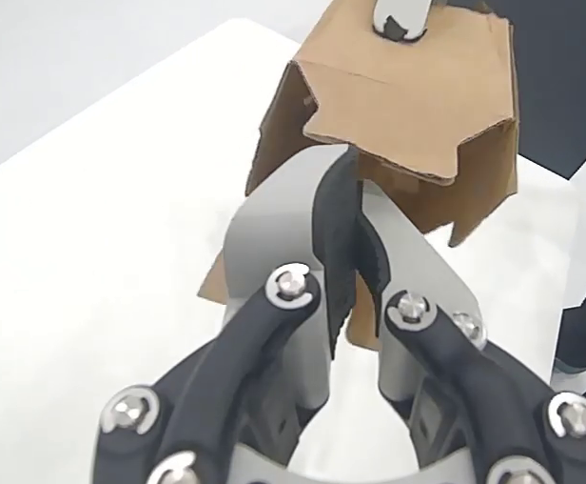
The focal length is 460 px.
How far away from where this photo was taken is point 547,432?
0.070 metres

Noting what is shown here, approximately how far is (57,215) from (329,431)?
33.0 centimetres

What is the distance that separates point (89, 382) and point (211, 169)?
0.248 m

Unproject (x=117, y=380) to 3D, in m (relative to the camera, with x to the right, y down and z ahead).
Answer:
(-0.143, 0.112, 0.403)

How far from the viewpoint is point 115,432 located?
0.079 metres

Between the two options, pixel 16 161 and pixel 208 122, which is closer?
pixel 16 161

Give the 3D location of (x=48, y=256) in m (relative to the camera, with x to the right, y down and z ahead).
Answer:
(-0.226, 0.013, 0.452)

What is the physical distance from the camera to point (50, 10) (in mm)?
1662

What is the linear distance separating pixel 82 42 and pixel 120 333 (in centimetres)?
153.2

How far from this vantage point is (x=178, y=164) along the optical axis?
0.529m

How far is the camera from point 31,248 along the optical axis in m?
0.453

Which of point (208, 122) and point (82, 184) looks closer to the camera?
point (82, 184)

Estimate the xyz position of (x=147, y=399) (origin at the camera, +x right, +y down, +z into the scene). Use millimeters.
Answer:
(-24, 27, 84)

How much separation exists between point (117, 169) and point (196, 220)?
4.30 inches

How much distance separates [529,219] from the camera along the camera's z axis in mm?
558

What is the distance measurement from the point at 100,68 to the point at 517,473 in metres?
1.749

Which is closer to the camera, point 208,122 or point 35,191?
point 35,191

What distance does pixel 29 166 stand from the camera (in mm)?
498

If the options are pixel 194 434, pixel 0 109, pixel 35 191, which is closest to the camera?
pixel 194 434

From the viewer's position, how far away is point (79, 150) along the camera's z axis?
52.0 centimetres

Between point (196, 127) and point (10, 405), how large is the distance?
1.099ft

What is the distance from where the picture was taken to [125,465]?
0.253ft

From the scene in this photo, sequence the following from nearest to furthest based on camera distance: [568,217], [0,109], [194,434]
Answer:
[194,434] → [568,217] → [0,109]
